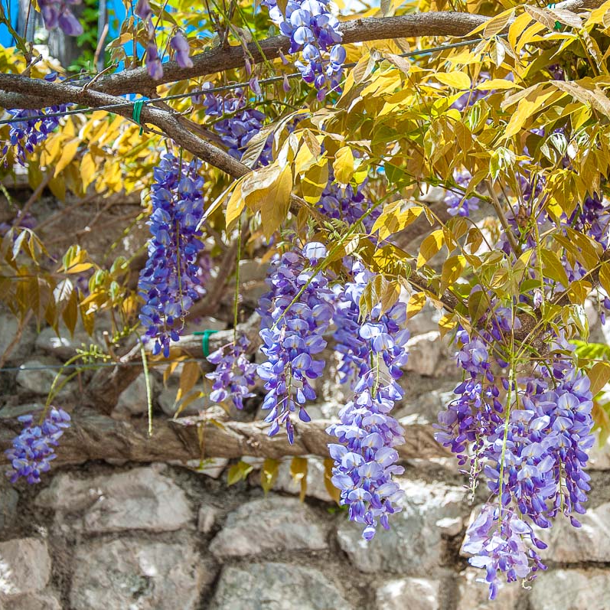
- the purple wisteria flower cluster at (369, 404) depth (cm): 98.4
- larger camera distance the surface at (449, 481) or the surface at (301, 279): surface at (449, 481)
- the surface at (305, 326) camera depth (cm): 101.6
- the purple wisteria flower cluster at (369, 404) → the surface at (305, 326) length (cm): 8.8
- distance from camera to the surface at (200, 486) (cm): 150.6
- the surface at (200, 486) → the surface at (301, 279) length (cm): 56.0
